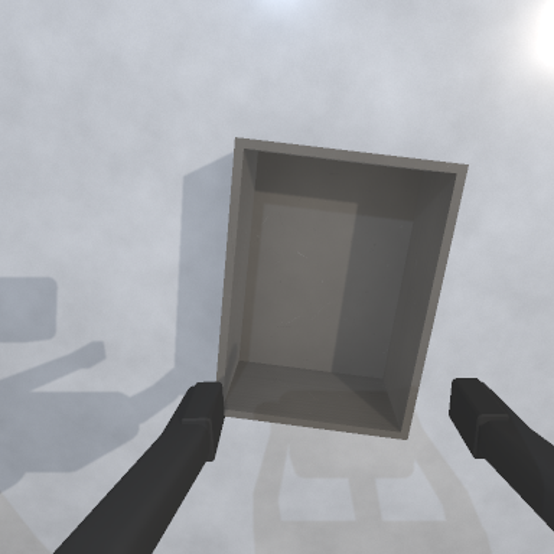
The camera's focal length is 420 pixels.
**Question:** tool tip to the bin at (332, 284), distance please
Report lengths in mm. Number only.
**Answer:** 165

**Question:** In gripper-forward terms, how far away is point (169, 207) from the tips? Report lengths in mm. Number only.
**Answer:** 172

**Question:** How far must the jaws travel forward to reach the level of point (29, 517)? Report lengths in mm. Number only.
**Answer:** 172

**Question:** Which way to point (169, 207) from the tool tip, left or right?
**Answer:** left

